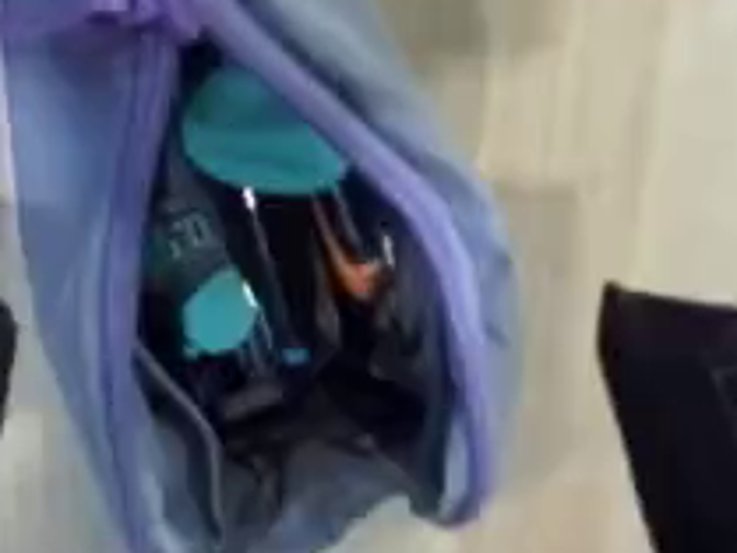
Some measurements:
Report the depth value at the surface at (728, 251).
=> 384 millimeters.
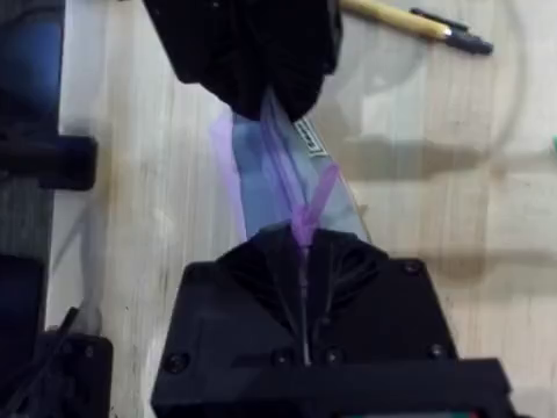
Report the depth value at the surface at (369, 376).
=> 102 millimeters.
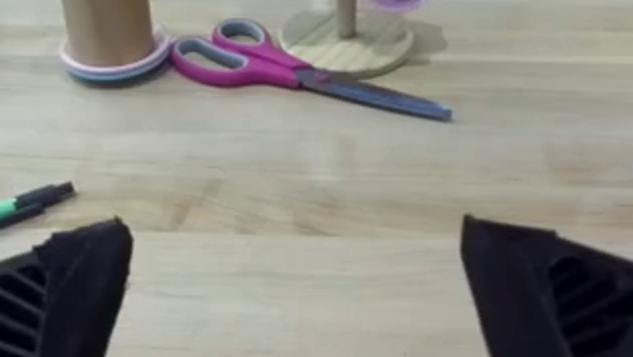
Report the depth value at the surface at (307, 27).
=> 560 millimeters.
